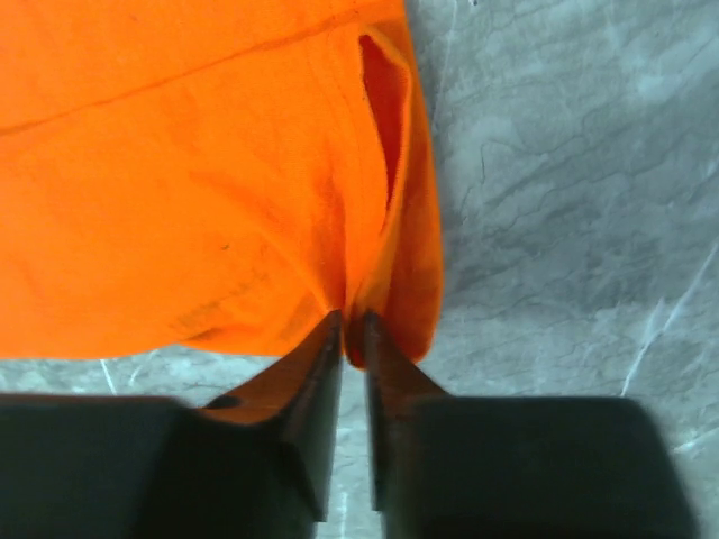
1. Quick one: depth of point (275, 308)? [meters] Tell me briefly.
0.173 m or so.
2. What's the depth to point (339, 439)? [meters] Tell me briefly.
0.204 m or so.
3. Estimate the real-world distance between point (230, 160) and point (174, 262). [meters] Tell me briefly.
Around 0.051 m.
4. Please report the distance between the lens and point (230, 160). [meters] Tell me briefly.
0.148 m or so.
